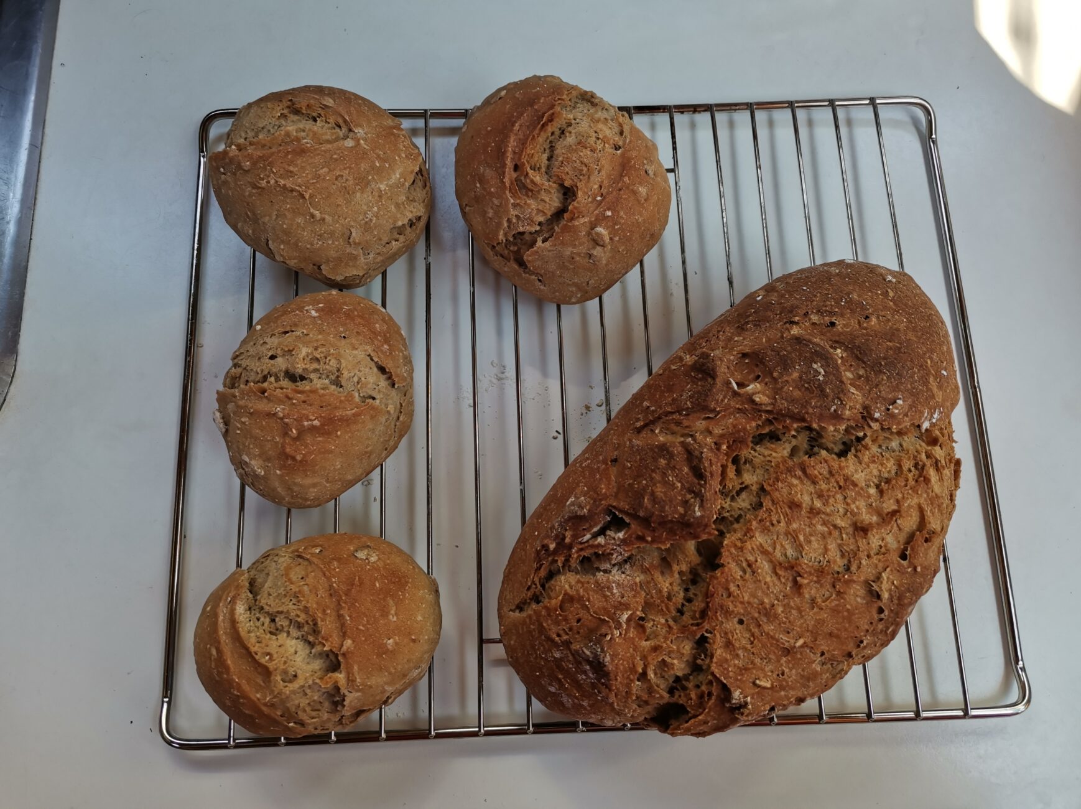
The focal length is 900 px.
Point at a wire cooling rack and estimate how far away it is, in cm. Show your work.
Position in the image: (594, 363)
Edges: (173, 506), (965, 312)
Size in pixels = sqrt((965 - 173)^2 + (506 - 312)^2) = 815 px
True size ≈ 44.4 cm
Distance from the camera = focal length * true size / size in pixels = 900 * 44.4 / 815 = 49.0 cm
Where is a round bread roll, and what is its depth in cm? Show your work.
Position in the image: (316, 635)
Edges: (199, 678), (437, 590)
Size in pixels = sqrt((437 - 199)^2 + (678 - 590)^2) = 254 px
True size ≈ 11.1 cm
Distance from the camera = focal length * true size / size in pixels = 900 * 11.1 / 254 = 39.3 cm
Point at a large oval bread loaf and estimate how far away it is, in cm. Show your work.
Position in the image: (745, 511)
Edges: (556, 709), (936, 310)
Size in pixels = sqrt((936 - 556)^2 + (709 - 310)^2) = 551 px
True size ≈ 23.3 cm
Distance from the camera = focal length * true size / size in pixels = 900 * 23.3 / 551 = 38.1 cm
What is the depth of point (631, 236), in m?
0.436
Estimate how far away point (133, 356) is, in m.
0.489
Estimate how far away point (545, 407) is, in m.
0.486
